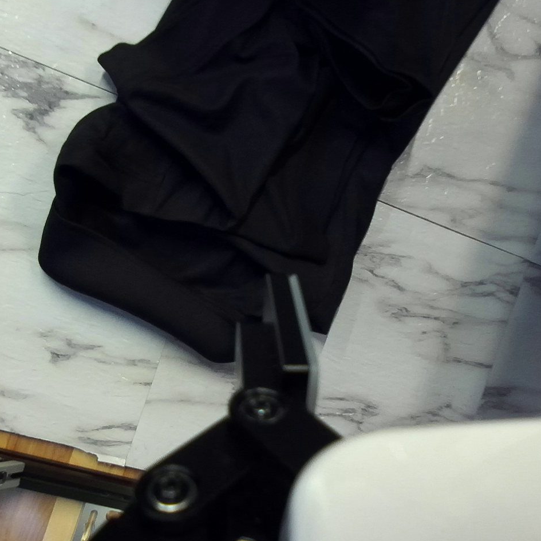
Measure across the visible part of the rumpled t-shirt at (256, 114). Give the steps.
True size ≈ 23.4 cm
Endpoints: (122, 44), (384, 181)
Size in the image = √((384 − 122)² + (181 − 44)²) = 296 px
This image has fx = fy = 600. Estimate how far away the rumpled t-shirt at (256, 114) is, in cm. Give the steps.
Depth = focal length × true size / size in the image = 600 × 23.4 / 296 = 47.4 cm
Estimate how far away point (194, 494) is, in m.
0.092
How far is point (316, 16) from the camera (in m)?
0.452
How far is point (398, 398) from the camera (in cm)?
54.9
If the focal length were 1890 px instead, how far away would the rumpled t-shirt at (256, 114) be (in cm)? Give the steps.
Depth = focal length × true size / size in the image = 1890 × 23.4 / 296 = 149.4 cm
